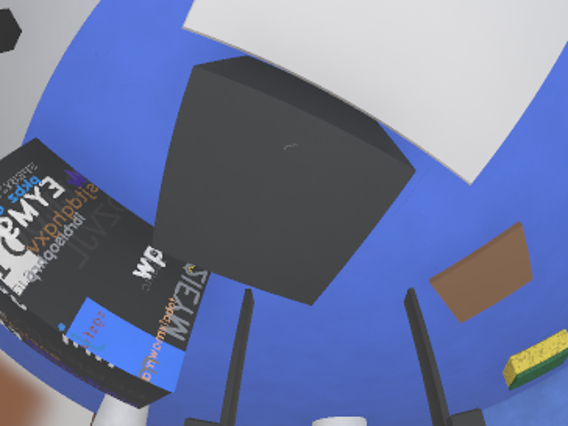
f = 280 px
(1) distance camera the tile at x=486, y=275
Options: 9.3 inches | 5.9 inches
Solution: 5.9 inches
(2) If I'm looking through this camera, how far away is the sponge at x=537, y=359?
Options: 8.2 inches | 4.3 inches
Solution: 8.2 inches
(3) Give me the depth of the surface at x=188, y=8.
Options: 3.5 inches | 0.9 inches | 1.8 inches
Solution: 3.5 inches
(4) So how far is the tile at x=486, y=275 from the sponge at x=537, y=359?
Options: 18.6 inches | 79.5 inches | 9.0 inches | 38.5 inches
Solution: 9.0 inches
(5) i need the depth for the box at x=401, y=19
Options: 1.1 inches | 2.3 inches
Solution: 2.3 inches
